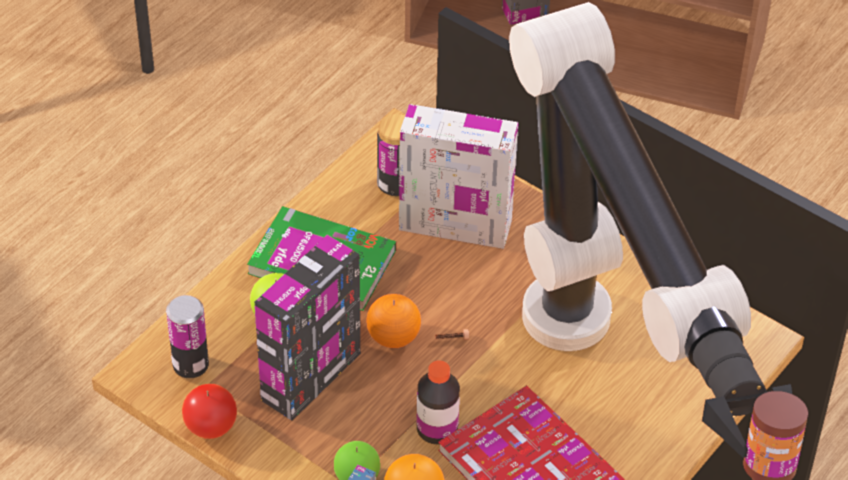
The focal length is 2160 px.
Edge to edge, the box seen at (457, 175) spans 0.17 m.
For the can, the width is 0.05 m.
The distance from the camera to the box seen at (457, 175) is 3.22 m.
